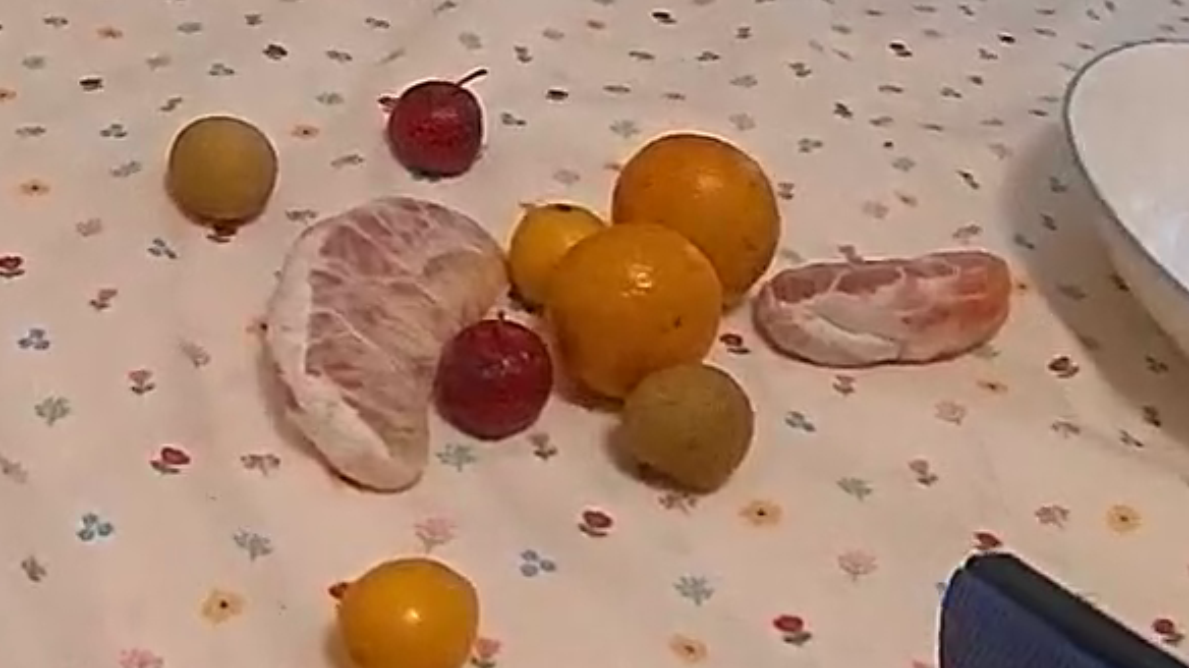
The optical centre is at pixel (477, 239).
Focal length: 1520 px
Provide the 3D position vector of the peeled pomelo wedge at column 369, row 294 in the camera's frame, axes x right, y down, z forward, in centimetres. (-1.9, 1.9, 33.7)
